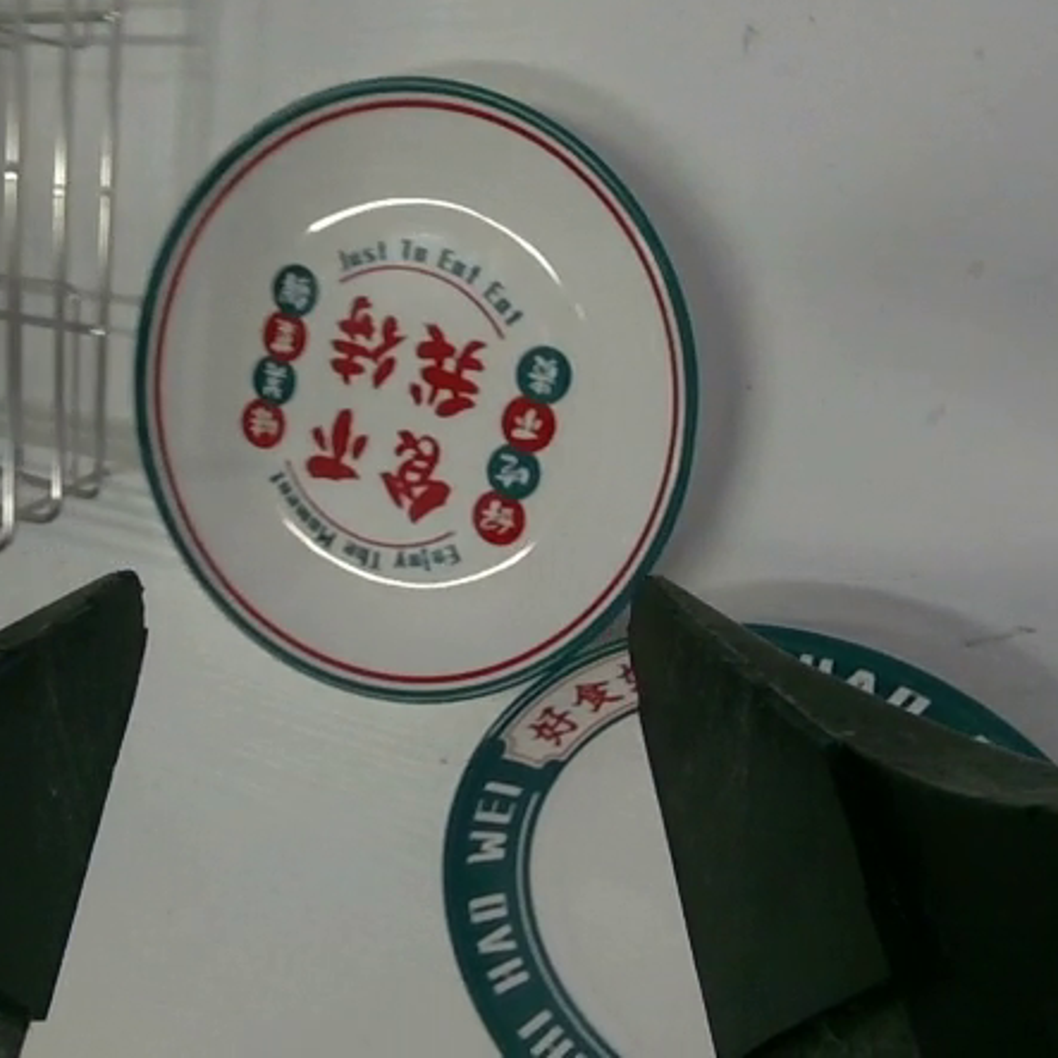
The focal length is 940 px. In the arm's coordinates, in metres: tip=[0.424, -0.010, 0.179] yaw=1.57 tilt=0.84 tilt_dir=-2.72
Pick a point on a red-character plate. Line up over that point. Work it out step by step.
Red-character plate: at (423, 378)
Going straight down, the gripper lands at: (612, 484)
Offset right in the picture ≈ -0.066 m
Offset up in the picture ≈ 0.032 m
Picture right, in the arm's axes = (cos(yaw), sin(yaw)) = (cos(1.57), sin(1.57)) = (0.001, 1.000)
Picture up, in the arm's axes = (-sin(yaw), cos(yaw)) = (-1.000, 0.001)
Move = offset right × picture right + offset up × picture up = -0.066 × (0.001, 1.000) + 0.032 × (-1.000, 0.001) = (-0.032, -0.066) m
New position = tip + move = (0.424, -0.010) + (-0.032, -0.066) = (0.392, -0.076) m
Distance to move = √((-0.032)² + (-0.066)²) = 0.073 m
Already lined up (within 0.02 m)? 0.073 ≥ 0.02, so no
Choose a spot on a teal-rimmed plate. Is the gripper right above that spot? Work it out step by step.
Teal-rimmed plate: at (524, 868)
Going straight down, the gripper lands at: (612, 484)
Offset right in the picture ≈ -0.027 m
Offset up in the picture ≈ -0.133 m
Picture right, in the arm's axes = (cos(yaw), sin(yaw)) = (cos(1.57), sin(1.57)) = (0.001, 1.000)
Picture up, in the arm's axes = (-sin(yaw), cos(yaw)) = (-1.000, 0.001)
Move = offset right × picture right + offset up × picture up = -0.027 × (0.001, 1.000) + (-0.133) × (-1.000, 0.001) = (0.133, -0.027) m
New position = tip + move = (0.424, -0.010) + (0.133, -0.027) = (0.557, -0.037) m
Distance to move = √(0.133² + (-0.027)²) = 0.136 m
Lined up (within 0.02 m)? 0.136 ≥ 0.02, so no
